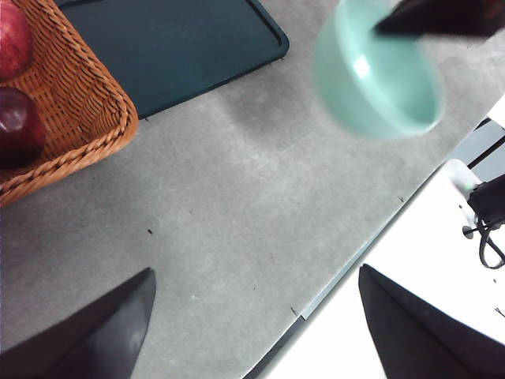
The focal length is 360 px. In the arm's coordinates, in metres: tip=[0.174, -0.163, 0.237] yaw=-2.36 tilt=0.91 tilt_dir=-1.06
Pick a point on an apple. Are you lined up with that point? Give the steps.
Apple: at (12, 39)
Where the gripper would land, going straight down: (176, 343)
Error right in the picture ≈ -0.163 m
Error up in the picture ≈ 0.210 m
Picture right, in the arm's axes = (cos(yaw), sin(yaw)) = (cos(-2.36), sin(-2.36)) = (-0.710, -0.704)
Picture up, in the arm's axes = (-sin(yaw), cos(yaw)) = (0.704, -0.710)
Move = error right × picture right + error up × picture up = -0.163 × (-0.710, -0.704) + 0.210 × (0.704, -0.710) = (0.264, -0.034) m
New position = tip + move = (0.174, -0.163) + (0.264, -0.034) = (0.438, -0.197) m
Length of the move = √(0.264² + (-0.034)²) = 0.266 m
Lined up (within 0.02 m)? 0.266 ≥ 0.02, so no
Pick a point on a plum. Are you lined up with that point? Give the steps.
Plum: at (20, 126)
Where the gripper would land, going straight down: (176, 343)
Error right in the picture ≈ -0.140 m
Error up in the picture ≈ 0.140 m
Picture right, in the arm's axes = (cos(yaw), sin(yaw)) = (cos(-2.36), sin(-2.36)) = (-0.710, -0.704)
Picture up, in the arm's axes = (-sin(yaw), cos(yaw)) = (0.704, -0.710)
Move = error right × picture right + error up × picture up = -0.140 × (-0.710, -0.704) + 0.140 × (0.704, -0.710) = (0.198, -0.001) m
New position = tip + move = (0.174, -0.163) + (0.198, -0.001) = (0.372, -0.164) m
Length of the move = √(0.198² + (-0.001)²) = 0.198 m
Lined up (within 0.02 m)? 0.198 ≥ 0.02, so no
